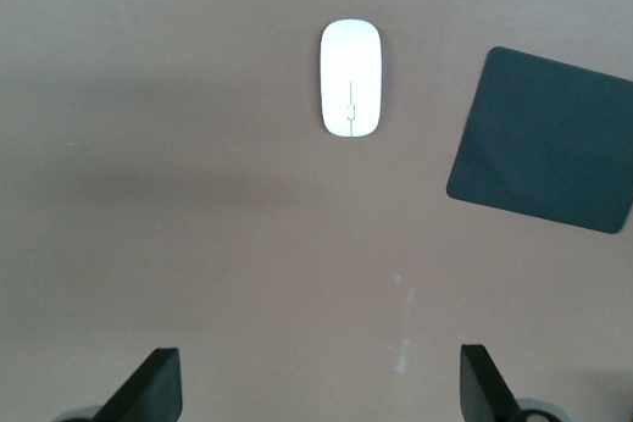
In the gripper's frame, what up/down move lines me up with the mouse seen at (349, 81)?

up: 128 millimetres

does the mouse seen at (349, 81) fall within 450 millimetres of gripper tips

yep

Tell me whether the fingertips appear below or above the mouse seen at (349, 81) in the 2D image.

below

